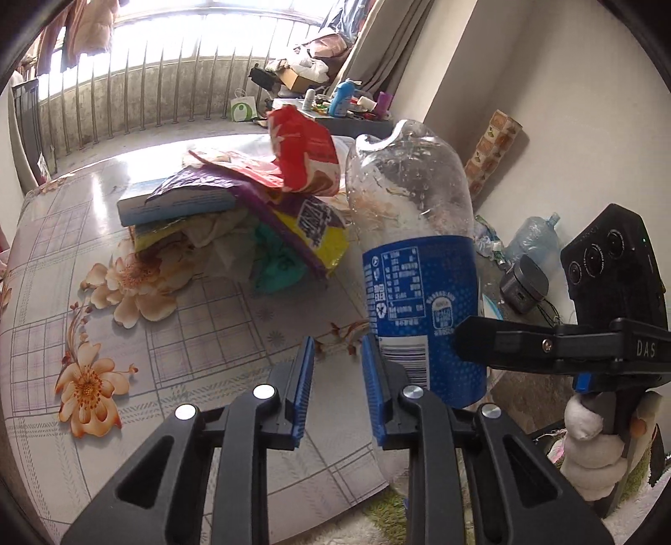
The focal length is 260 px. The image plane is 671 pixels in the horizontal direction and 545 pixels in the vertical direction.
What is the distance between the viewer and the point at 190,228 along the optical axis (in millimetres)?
237

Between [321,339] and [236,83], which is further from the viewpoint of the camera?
[236,83]

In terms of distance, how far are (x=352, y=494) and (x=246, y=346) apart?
0.471 feet

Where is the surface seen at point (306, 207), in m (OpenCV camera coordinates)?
(-0.027, -0.069, 0.229)

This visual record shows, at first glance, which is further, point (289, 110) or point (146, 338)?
point (289, 110)

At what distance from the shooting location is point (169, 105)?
137.7cm

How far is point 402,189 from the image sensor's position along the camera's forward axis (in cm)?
11.6

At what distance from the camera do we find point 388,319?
4.55 inches

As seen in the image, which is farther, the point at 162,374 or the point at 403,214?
the point at 162,374

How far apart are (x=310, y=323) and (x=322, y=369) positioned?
45 mm

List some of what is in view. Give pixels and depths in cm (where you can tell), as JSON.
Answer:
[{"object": "water jug", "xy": [534, 240]}, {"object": "small black appliance", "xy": [524, 284], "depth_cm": 100.7}, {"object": "red snack bag", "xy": [301, 154], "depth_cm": 20.0}, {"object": "floral tablecloth table", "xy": [125, 336], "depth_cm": 16.3}, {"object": "blue box", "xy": [176, 205], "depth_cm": 21.4}]

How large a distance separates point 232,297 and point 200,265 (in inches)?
2.06

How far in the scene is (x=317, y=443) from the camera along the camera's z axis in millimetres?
161

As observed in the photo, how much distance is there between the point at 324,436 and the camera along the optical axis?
16.6cm

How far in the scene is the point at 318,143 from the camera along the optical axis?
0.237 meters

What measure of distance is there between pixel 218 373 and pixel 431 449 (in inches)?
6.70

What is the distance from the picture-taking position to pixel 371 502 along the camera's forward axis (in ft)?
0.456

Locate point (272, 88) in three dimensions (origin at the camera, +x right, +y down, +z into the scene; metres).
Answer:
(-0.431, -1.320, 1.348)
